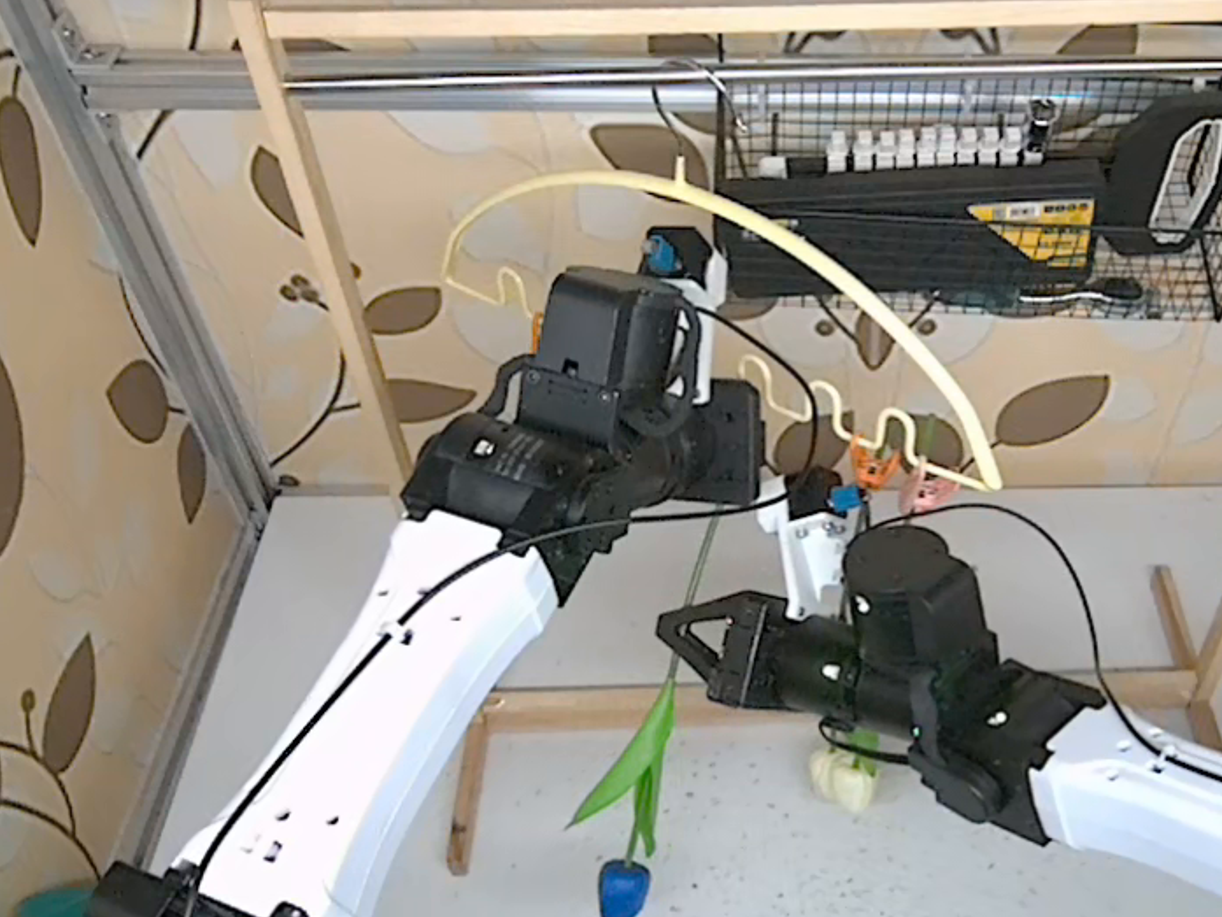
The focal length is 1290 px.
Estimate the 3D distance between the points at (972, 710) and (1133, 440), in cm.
60.2
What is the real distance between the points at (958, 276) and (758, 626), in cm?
31.2
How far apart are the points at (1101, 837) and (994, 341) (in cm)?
62.0
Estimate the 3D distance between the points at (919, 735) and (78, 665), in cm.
69.1
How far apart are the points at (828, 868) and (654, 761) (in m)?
0.225
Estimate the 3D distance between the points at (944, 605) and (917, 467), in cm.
11.4
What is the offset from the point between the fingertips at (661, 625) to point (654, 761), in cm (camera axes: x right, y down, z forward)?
-0.4, 8.6, -0.4
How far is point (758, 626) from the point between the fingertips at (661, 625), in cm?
11.3
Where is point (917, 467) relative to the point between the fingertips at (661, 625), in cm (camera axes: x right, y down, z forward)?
15.4, -8.9, -9.1
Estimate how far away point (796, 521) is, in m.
0.762
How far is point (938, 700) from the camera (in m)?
0.672
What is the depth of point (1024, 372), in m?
1.156
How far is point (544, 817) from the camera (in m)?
1.015
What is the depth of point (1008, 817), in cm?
66.2
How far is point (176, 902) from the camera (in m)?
0.459
